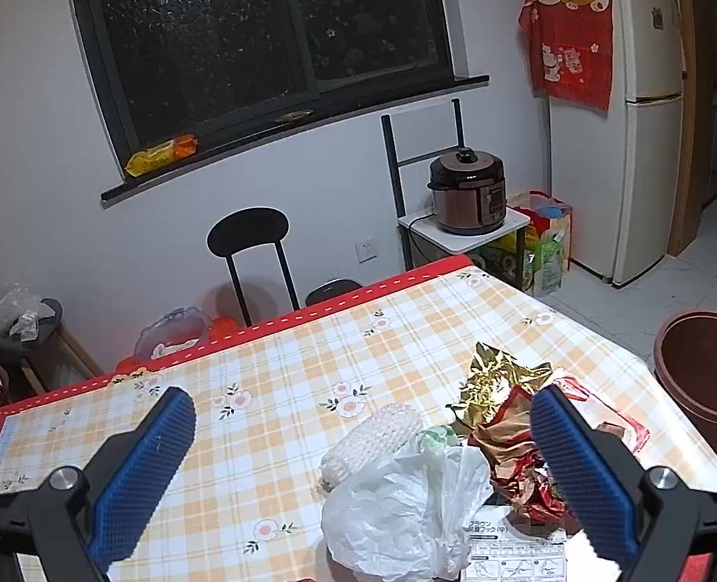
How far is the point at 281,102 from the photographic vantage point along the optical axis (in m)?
1.43

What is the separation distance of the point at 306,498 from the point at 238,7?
4.924ft

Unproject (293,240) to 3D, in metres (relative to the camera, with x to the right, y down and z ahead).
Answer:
(-0.249, -0.194, 1.579)

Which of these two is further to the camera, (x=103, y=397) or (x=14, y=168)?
(x=14, y=168)

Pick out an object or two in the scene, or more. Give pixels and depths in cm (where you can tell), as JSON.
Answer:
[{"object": "black chair", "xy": [248, 231], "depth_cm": 118.7}, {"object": "white plastic bag", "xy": [405, 519], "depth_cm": 29.7}, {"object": "white foam net", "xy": [371, 441]}, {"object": "checked table", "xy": [296, 363], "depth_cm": 66.3}, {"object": "fridge", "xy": [629, 112], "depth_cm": 123.8}, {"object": "pressure cooker", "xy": [466, 190], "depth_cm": 135.8}]

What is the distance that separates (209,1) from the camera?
113.9cm

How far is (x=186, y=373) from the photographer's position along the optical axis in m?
0.69

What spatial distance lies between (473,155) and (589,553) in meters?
1.33

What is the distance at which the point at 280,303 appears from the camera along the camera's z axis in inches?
65.71

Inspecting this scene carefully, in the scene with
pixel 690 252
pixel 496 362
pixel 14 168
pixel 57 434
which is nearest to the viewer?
pixel 496 362

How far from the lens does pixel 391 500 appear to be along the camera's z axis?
307 mm

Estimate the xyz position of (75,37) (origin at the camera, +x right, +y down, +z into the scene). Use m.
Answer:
(-0.896, -0.783, 0.903)

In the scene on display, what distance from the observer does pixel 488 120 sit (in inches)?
67.00

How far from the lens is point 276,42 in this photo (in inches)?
51.85

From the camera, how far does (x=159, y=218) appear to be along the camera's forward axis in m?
1.31

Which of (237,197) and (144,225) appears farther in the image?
(237,197)

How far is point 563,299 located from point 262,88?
152.9 cm

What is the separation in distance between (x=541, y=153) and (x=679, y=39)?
954 mm
